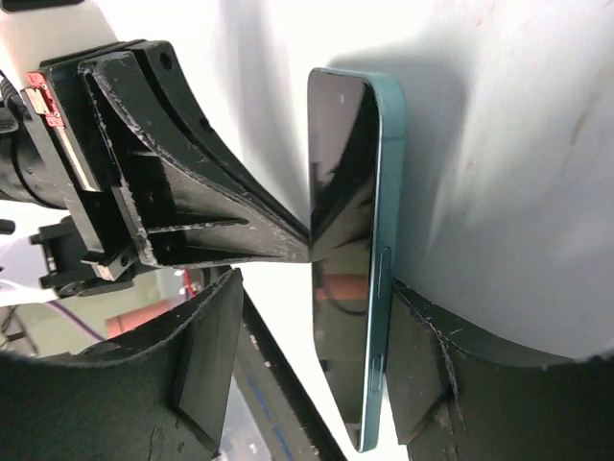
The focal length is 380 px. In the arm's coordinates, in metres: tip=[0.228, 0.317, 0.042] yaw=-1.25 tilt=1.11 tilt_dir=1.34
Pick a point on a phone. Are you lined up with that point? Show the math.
Phone: at (357, 109)
Where the gripper would land if lowered straight down: (330, 268)
Gap right in the picture ≈ 0.019 m
Gap up in the picture ≈ 0.063 m
Picture right, in the arm's axes = (cos(yaw), sin(yaw)) = (cos(-1.25), sin(-1.25)) = (0.315, -0.949)
Picture up, in the arm's axes = (-sin(yaw), cos(yaw)) = (0.949, 0.315)
Move = gap right × picture right + gap up × picture up = 0.019 × (0.315, -0.949) + 0.063 × (0.949, 0.315) = (0.066, 0.002) m
Goal = tip + move = (0.228, 0.317) + (0.066, 0.002) = (0.294, 0.319) m
Length of the move = √(0.066² + 0.002²) = 0.066 m
Lined up (within 0.02 m)? 0.066 ≥ 0.02, so no
